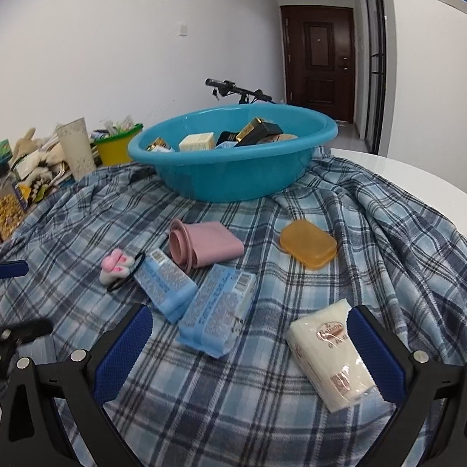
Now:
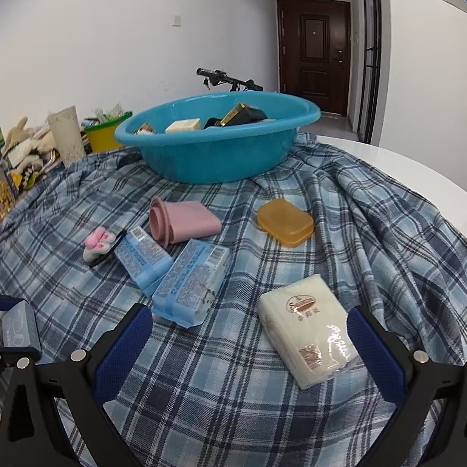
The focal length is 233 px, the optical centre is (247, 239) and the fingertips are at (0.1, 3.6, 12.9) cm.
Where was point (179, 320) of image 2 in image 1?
[208, 350]
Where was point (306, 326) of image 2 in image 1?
[336, 353]
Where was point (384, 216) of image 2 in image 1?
[404, 236]
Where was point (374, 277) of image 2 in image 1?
[398, 301]
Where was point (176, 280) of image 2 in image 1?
[203, 309]
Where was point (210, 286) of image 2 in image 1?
[238, 314]
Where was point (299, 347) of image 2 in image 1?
[331, 374]
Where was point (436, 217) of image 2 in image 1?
[453, 233]
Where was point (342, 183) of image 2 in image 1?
[362, 202]
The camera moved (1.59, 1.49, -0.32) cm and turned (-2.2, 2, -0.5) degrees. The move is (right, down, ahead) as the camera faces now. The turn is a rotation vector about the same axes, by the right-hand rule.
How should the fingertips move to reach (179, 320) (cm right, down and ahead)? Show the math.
Match in image 1: (208, 350)
Lens distortion: too large to triangulate
Depth ≈ 16.2 cm
Right of the camera ≈ -5.1 cm
Down from the camera ≈ 6.1 cm
From the fingertips = (right, down, depth) - fingertips = (-5.1, 6.1, 16.2) - (0.1, 3.6, 12.9) = (-5.2, 2.5, 3.3) cm
Is that point where the fingertips would close? no
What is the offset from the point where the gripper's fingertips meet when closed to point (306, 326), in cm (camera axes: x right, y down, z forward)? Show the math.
Match in image 1: (336, 353)
Lens distortion: too large to triangulate
Depth ≈ 14.6 cm
Right of the camera ≈ 4.0 cm
Down from the camera ≈ 5.9 cm
From the fingertips = (right, down, depth) - fingertips = (4.0, 5.9, 14.6) - (0.1, 3.6, 12.9) = (3.9, 2.3, 1.7) cm
Is that point where the fingertips would close? no
